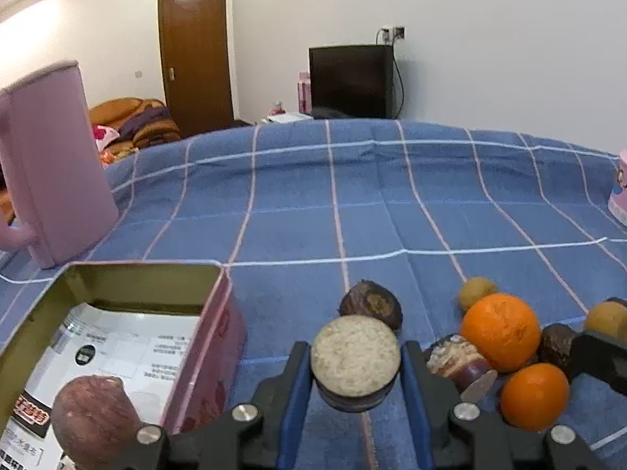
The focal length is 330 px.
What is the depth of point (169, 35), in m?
2.673
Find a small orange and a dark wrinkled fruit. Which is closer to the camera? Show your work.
Small orange: pixel (499, 323), depth ≈ 15.5 cm
Dark wrinkled fruit: pixel (366, 297), depth ≈ 18.3 cm
Compare the depths: 15.5 < 18.3
Closer: small orange
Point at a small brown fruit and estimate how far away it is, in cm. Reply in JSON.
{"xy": [611, 319], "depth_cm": 10.1}
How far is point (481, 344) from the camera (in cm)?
15.7
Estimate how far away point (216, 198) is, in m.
0.332
